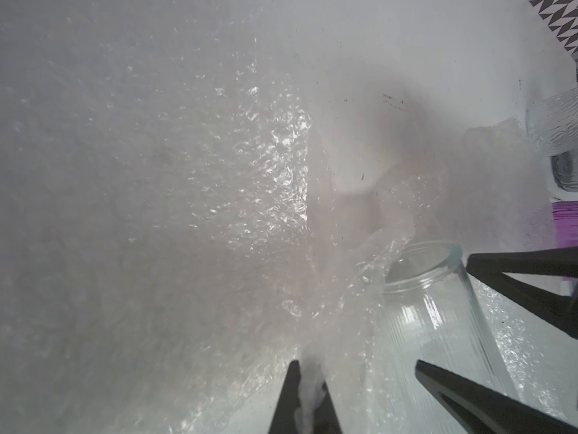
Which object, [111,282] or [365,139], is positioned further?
[365,139]

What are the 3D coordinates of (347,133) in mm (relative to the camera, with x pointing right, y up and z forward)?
(47, 63, 200)

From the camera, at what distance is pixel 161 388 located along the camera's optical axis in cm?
12.0

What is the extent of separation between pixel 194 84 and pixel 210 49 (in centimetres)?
2.5

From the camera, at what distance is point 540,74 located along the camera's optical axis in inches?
17.26

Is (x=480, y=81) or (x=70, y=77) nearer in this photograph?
(x=70, y=77)

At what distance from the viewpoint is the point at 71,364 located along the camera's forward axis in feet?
0.335

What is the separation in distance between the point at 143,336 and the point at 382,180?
20.2 cm

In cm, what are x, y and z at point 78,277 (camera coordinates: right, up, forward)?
(-9.5, -2.5, 10.6)

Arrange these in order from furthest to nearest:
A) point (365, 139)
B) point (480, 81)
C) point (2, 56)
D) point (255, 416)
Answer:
point (480, 81) → point (365, 139) → point (255, 416) → point (2, 56)

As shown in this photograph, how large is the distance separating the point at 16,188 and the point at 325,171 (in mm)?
166

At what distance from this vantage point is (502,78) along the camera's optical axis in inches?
14.22

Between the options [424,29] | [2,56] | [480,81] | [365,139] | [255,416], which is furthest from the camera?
[480,81]

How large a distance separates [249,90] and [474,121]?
0.985 feet

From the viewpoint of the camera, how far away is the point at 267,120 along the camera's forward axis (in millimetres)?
160

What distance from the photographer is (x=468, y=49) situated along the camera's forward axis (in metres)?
0.322

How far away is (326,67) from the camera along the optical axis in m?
0.196

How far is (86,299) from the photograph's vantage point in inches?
4.19

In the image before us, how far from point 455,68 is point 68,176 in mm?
386

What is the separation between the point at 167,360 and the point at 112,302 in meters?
0.039

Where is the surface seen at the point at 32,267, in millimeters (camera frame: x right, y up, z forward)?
(-108, -20, 99)

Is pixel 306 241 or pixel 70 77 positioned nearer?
pixel 70 77

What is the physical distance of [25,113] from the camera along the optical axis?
10.2 centimetres
